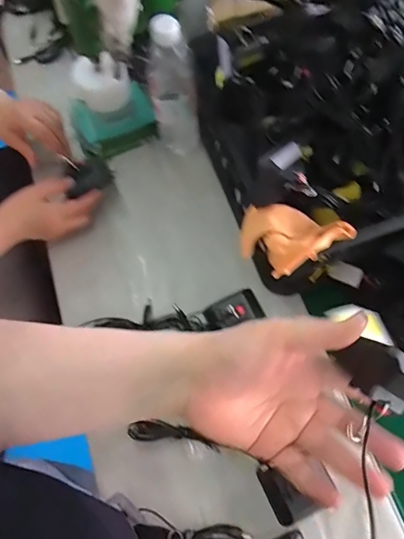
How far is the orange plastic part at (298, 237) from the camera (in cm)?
51.0
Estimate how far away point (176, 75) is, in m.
0.593
